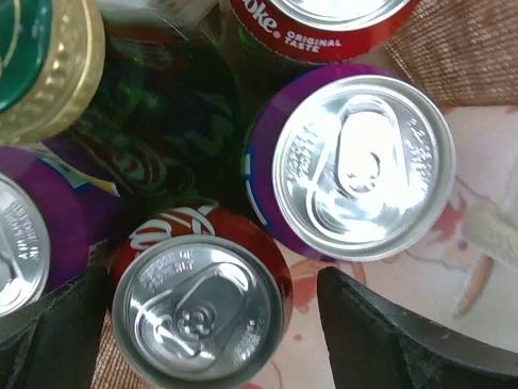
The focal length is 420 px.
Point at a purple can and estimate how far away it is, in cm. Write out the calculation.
Pixel: (348, 165)
Edge pixels: (243, 162), (454, 162)
Apparent size = 454 - 243 = 211 px
True size: about 6.4 cm
Distance = focal length * true size / apparent size = 420 * 6.4 / 211 = 12.7 cm
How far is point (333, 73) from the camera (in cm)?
12.4
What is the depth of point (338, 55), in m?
0.126
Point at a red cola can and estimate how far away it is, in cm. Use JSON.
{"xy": [201, 309], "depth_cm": 12.8}
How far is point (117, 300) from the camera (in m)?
0.130
